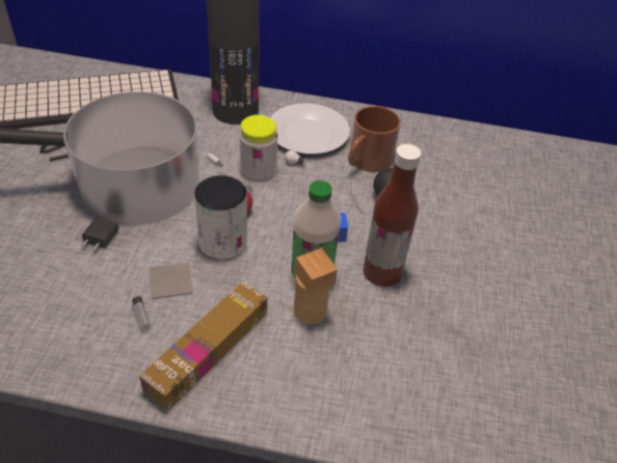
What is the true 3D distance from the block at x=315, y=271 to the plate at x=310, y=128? approximately 17.6 in
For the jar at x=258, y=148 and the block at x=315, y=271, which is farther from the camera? the jar
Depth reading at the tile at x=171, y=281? approximately 36.4 in
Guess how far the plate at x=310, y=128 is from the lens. approximately 47.1 in
